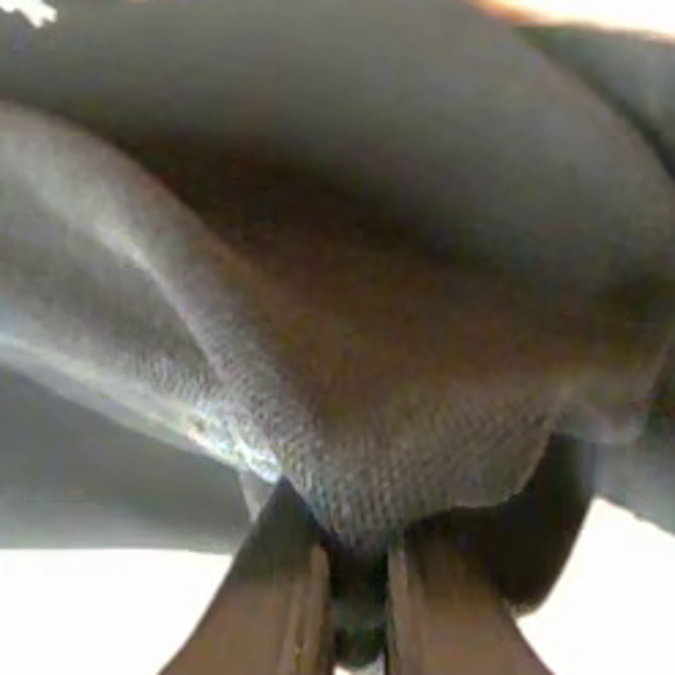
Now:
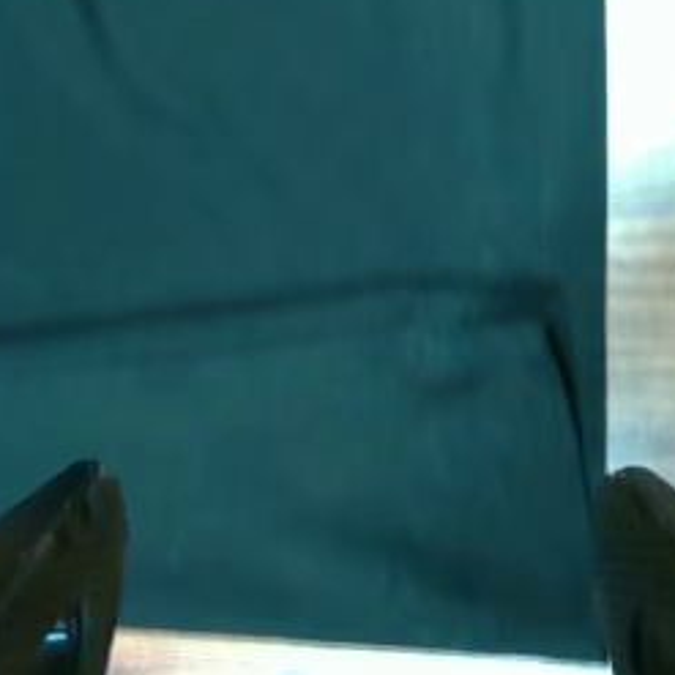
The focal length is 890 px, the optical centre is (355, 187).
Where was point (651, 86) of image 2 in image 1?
out of view
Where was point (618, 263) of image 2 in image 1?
out of view
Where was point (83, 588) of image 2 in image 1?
on the gripper
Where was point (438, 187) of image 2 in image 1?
out of view
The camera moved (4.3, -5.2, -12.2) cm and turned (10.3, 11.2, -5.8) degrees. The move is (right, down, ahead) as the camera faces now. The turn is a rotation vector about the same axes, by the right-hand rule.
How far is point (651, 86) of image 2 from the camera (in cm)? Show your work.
In image 1: out of view, so can't triangulate
Depth ~ 28.7 cm
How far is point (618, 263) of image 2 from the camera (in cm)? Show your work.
In image 1: out of view, so can't triangulate
Depth ~ 29.4 cm
